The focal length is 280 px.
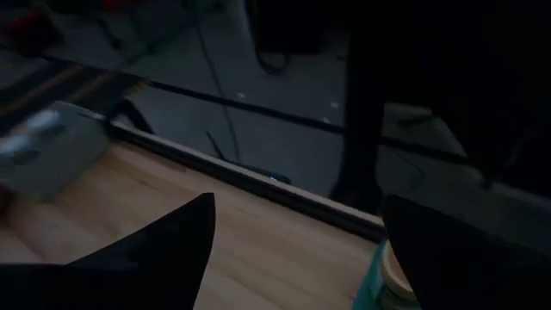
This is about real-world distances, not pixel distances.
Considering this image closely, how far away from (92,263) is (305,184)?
4.987ft

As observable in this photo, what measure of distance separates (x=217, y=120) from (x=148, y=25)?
6.342 ft

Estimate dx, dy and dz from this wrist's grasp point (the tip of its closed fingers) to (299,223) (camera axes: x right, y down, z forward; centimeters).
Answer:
(2.2, 8.3, 31.8)

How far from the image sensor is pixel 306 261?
38.6cm

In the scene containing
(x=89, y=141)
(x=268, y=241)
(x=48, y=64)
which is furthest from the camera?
(x=48, y=64)

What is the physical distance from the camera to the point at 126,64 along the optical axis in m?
2.886

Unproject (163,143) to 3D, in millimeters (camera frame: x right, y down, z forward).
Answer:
(-237, -28, 573)

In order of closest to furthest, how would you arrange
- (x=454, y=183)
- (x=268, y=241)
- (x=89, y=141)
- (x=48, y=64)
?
1. (x=268, y=241)
2. (x=89, y=141)
3. (x=454, y=183)
4. (x=48, y=64)

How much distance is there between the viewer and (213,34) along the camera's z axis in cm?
309.8

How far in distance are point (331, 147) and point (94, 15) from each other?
3023 mm

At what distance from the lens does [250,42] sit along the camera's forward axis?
111.82 inches

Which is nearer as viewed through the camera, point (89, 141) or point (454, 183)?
point (89, 141)

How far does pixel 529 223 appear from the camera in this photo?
1218 millimetres

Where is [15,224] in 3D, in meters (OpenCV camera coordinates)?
(-0.475, 0.122, 0.499)

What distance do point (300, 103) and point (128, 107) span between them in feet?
5.020

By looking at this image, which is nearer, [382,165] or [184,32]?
[382,165]

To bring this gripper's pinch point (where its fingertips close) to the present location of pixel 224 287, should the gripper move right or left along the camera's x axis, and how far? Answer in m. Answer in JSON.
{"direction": "left", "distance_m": 0.084}

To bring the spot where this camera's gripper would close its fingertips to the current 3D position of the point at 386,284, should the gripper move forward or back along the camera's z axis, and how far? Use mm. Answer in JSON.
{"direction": "forward", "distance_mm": 165}

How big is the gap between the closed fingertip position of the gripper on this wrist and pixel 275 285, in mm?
302

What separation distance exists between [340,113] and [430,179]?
0.748m

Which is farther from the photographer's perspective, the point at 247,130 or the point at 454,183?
the point at 247,130

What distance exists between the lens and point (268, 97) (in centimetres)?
218.3

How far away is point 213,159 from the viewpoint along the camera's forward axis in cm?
53.1

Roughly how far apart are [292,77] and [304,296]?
7.038 ft

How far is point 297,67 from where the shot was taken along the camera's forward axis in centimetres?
243.0

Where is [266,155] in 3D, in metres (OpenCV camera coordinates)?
(-0.073, -0.010, 1.754)

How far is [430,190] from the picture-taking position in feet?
4.600
